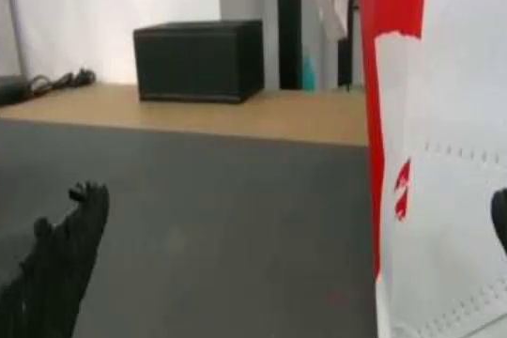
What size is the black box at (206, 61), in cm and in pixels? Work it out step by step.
Actual size ~ 22.6 cm
Opposite edges: (136, 64), (263, 60)
Size in the image = sqrt((263 - 136)**2 + (64 - 60)**2) = 127 px
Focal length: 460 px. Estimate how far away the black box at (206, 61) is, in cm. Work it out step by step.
Depth = focal length * actual size / size in the image = 460 * 22.6 / 127 = 81.9 cm
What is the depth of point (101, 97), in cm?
87.7
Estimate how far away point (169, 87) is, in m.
0.806
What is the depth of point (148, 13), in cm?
93.2
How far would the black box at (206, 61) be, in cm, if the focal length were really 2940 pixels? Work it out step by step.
Depth = focal length * actual size / size in the image = 2940 * 22.6 / 127 = 523.2 cm
